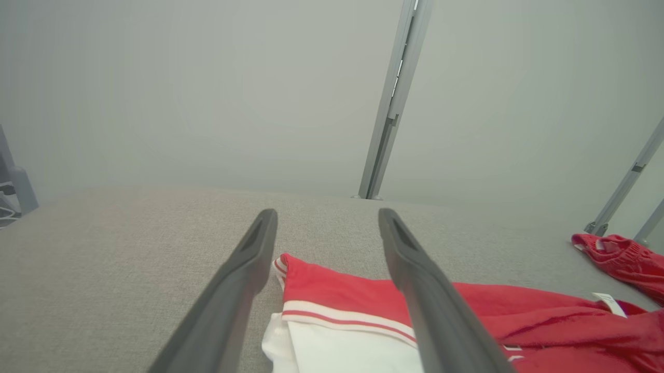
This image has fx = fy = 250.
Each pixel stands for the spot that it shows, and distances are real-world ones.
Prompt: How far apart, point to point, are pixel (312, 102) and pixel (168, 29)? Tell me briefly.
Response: About 360 mm apart.

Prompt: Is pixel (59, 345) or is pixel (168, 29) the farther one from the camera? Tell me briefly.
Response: Pixel (168, 29) is more distant.

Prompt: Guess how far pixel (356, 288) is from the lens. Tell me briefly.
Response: Its depth is about 237 mm.

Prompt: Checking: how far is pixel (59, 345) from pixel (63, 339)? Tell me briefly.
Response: 5 mm or so.

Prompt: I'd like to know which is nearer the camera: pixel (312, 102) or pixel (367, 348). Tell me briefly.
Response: That's pixel (367, 348).

